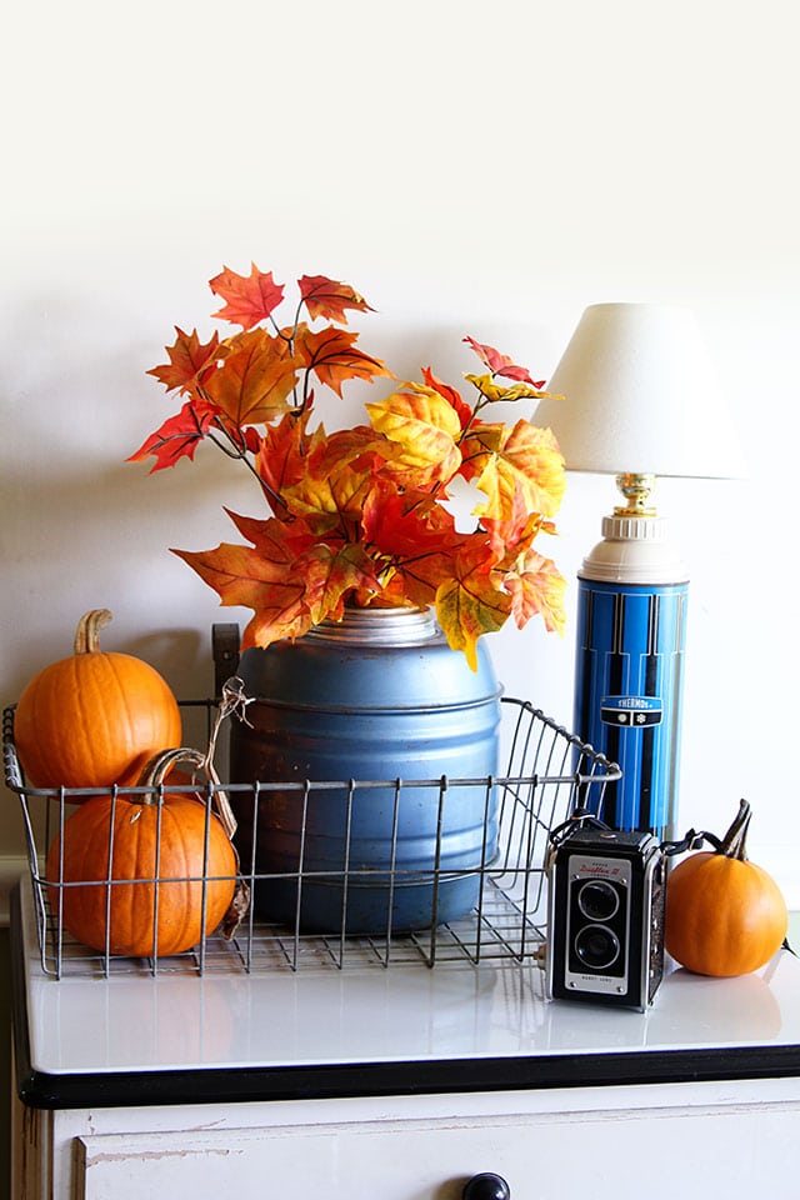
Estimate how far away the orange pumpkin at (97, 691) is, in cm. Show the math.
Endpoints: (22, 773), (152, 667)
Physical span ≈ 13.1 cm
Span in the image = √((152 − 22)² + (773 − 667)²) = 168 px
Focal length ≈ 1360 px
Depth = focal length × physical span / span in the image = 1360 × 13.1 / 168 = 106.0 cm
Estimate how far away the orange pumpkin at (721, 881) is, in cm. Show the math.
Endpoints: (742, 798), (741, 977)
Physical span ≈ 13.3 cm
Span in the image = √((742 − 741)² + (977 − 798)²) = 179 px
Depth = focal length × physical span / span in the image = 1360 × 13.3 / 179 = 101.1 cm
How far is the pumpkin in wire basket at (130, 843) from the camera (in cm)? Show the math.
Endpoints: (166, 750), (166, 958)
Physical span ≈ 15.1 cm
Span in the image = 958 − 750 = 208 px
Depth = focal length × physical span / span in the image = 1360 × 15.1 / 208 = 98.7 cm
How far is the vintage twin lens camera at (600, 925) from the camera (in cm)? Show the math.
Endpoints: (590, 817), (582, 1002)
Physical span ≈ 13.0 cm
Span in the image = √((590 − 582)² + (1002 − 817)²) = 185 px
Depth = focal length × physical span / span in the image = 1360 × 13.0 / 185 = 95.6 cm
